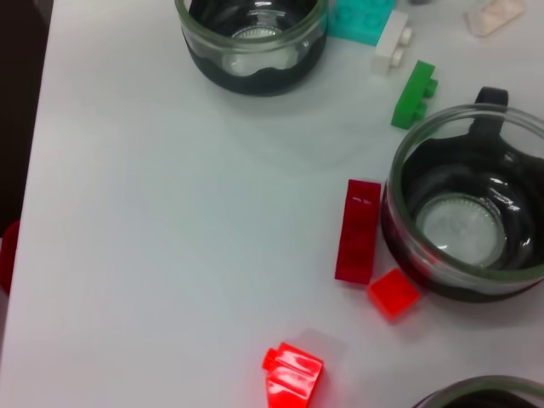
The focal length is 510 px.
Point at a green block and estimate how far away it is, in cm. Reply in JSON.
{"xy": [420, 87], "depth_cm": 26.3}
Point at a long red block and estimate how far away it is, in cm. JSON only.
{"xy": [293, 370], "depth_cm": 21.0}
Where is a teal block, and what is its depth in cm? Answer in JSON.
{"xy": [358, 20], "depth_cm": 28.9}
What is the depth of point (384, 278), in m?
0.227
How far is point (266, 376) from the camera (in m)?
0.219
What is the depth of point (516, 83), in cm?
27.4
